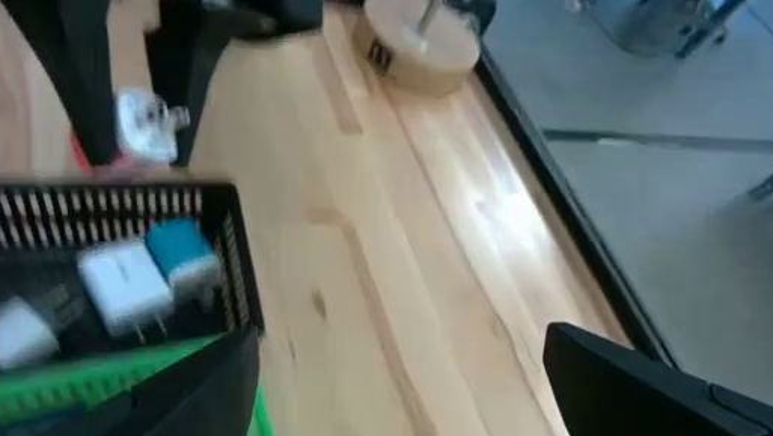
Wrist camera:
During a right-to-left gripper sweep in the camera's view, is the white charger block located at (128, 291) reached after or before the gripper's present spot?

After

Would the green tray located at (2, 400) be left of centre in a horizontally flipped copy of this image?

No

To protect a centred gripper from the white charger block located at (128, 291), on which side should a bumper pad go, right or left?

Left

